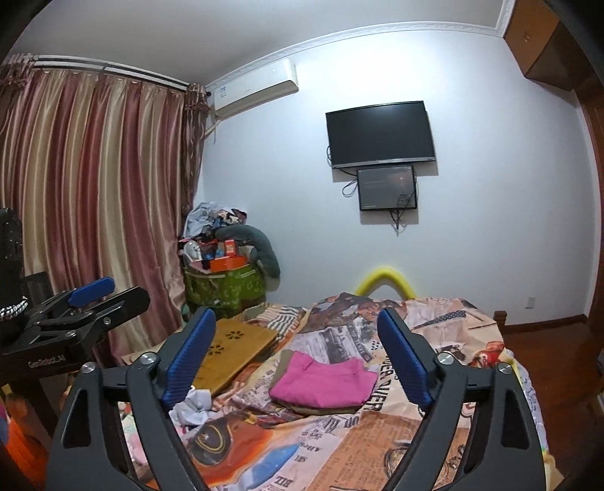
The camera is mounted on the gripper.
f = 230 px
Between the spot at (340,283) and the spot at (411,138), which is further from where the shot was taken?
the spot at (340,283)

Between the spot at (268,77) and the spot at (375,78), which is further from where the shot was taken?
the spot at (268,77)

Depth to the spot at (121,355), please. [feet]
about 3.9 feet

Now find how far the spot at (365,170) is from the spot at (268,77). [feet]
about 3.8 feet

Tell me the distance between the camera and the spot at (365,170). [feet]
about 4.8 feet

